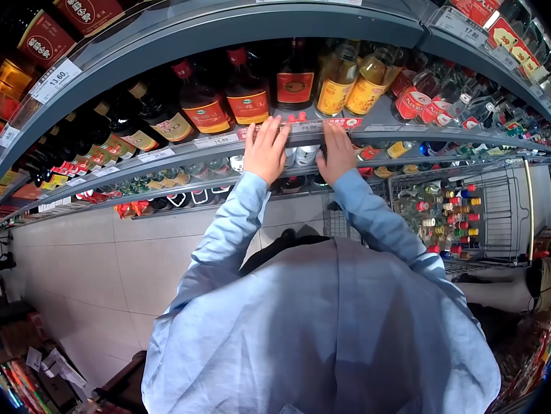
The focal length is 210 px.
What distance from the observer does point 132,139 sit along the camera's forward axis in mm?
371

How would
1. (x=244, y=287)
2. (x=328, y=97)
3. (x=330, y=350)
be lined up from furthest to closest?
(x=328, y=97) → (x=244, y=287) → (x=330, y=350)

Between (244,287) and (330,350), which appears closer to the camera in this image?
(330,350)

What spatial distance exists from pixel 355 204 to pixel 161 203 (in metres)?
1.021

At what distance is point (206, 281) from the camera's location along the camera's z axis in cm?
29.9

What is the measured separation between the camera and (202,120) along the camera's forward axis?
1.287 feet

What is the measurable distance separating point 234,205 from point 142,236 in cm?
127.5

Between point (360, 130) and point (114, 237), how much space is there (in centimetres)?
174.5

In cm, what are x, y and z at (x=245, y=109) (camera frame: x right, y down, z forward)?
(-5.8, -19.3, 38.8)

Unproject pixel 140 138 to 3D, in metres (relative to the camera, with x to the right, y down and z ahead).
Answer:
(-0.298, -0.151, 0.382)

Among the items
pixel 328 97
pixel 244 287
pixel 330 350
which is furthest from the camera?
pixel 328 97

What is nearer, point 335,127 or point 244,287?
point 244,287

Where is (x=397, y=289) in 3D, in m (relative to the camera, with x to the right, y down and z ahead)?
(0.137, 0.092, 0.196)

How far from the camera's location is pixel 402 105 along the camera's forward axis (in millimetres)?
417

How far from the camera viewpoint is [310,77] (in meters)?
0.352

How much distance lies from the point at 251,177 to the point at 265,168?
1.33 inches

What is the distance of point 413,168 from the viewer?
102.2cm

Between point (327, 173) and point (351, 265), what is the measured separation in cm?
22.7

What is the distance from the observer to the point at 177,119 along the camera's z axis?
0.370 meters

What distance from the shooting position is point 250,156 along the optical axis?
0.424 m

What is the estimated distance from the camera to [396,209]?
0.732 meters

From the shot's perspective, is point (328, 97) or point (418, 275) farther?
point (328, 97)

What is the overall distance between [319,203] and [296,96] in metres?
0.929
